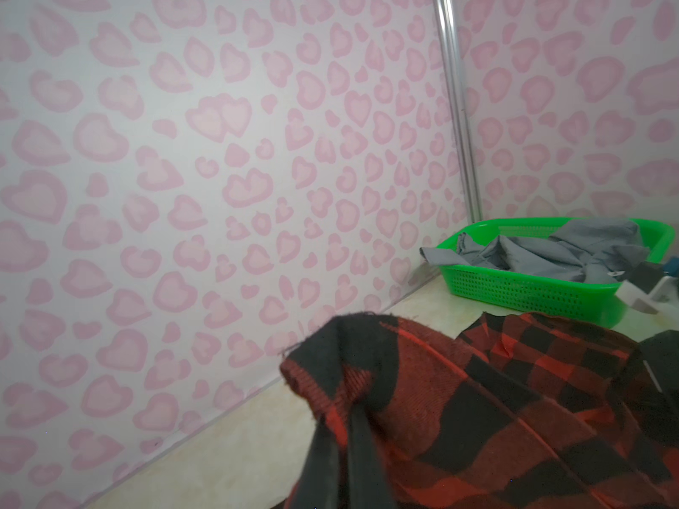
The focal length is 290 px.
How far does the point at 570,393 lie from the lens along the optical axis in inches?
14.62

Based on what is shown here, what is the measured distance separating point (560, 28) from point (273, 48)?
572 millimetres

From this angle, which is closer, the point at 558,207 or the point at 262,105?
the point at 262,105

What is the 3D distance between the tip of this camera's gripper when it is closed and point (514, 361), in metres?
0.45

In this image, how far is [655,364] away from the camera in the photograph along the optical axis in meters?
0.26

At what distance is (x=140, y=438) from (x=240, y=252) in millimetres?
366

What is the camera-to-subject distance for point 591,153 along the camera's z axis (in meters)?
0.59

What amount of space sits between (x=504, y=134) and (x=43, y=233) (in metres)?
0.96

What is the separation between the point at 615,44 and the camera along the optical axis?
20.11 inches

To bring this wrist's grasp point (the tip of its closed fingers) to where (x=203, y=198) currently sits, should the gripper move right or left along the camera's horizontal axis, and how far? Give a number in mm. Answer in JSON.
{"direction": "left", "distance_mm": 257}

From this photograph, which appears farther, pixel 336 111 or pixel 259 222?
pixel 336 111

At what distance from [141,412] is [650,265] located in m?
0.78

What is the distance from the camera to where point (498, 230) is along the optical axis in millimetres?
749

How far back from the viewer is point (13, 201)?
1.384ft

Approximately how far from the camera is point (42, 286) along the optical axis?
0.45m

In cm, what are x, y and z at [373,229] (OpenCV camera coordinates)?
(8.5, -5.9, 71.8)

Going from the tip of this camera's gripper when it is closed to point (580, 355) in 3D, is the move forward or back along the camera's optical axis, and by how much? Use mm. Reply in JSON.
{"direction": "forward", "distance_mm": 314}

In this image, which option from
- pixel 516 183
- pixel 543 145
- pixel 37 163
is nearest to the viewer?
pixel 37 163

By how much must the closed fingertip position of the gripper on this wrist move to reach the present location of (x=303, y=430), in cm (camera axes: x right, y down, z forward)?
(-5.9, 21.9, 37.3)

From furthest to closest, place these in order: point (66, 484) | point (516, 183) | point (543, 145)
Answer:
1. point (516, 183)
2. point (543, 145)
3. point (66, 484)

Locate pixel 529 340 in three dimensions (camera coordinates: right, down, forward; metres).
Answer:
(0.304, 0.129, 0.455)

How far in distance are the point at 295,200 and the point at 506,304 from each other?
0.48 m

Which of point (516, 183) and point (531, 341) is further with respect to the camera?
point (516, 183)

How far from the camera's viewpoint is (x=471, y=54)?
71.8 cm

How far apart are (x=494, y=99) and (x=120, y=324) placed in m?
0.93

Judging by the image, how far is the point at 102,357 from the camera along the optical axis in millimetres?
489

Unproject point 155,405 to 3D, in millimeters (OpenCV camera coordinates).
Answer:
(-344, 265, 534)
